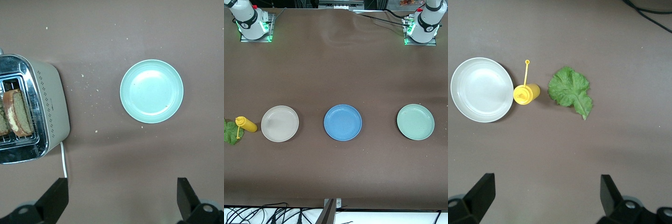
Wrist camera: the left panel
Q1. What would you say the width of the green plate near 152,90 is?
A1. 19.9 cm

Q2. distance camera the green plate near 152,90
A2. 59.1 cm

